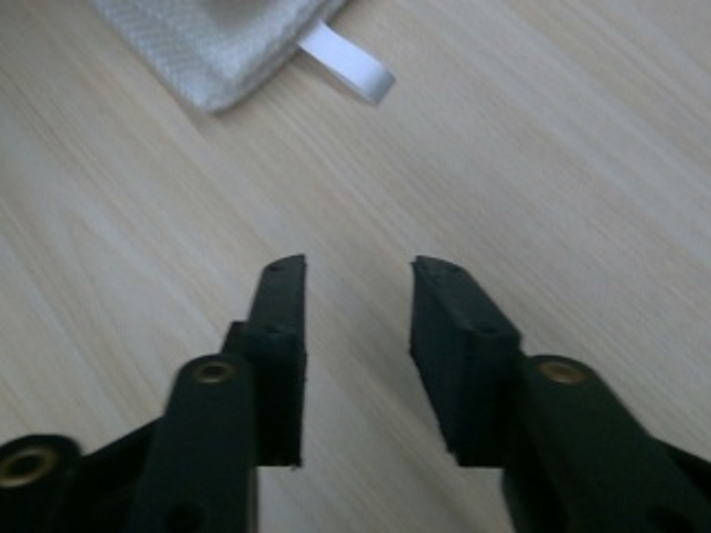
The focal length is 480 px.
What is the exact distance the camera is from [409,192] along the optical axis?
0.472 ft

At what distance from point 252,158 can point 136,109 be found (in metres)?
0.04

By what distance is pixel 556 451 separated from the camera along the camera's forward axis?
0.06 metres

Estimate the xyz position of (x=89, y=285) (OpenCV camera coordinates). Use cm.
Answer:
(-8.6, 0.6, 14.9)

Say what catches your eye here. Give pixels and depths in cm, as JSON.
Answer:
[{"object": "small white loop tag", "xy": [347, 65], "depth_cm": 14.9}]

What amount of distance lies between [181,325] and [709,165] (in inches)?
6.15

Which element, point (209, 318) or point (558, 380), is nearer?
point (558, 380)

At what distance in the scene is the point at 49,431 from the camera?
147 millimetres

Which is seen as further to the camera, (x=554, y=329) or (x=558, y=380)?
(x=554, y=329)

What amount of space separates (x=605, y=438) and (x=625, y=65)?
0.12 meters

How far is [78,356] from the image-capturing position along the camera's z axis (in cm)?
14.7

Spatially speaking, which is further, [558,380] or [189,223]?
[189,223]

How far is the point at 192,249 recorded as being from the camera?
14.8 centimetres

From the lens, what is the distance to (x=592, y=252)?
0.450ft

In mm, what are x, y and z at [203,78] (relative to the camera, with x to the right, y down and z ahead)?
(-50, -62, 155)

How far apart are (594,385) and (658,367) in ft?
0.25

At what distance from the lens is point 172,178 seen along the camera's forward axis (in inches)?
5.96

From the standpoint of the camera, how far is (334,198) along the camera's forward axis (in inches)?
5.73
